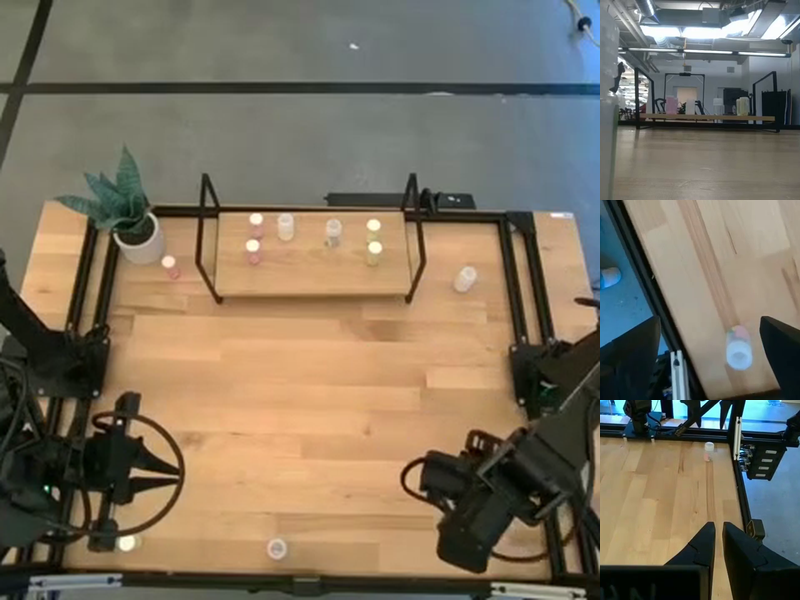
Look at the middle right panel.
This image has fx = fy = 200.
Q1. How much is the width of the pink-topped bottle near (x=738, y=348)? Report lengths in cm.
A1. 3.3 cm

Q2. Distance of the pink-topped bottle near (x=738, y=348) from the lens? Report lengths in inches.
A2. 9.6 in

